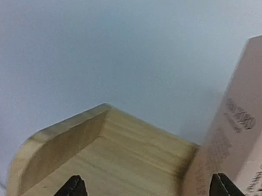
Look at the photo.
What direction, left or right, puts the gripper in line with the bare top board near (x=115, y=164)?
1: left
2: right
1: left
The bare top board near (x=115, y=164): still ahead of the fingertips after they advance 0.21 m in the direction they face?
1: Yes
2: No
2: No
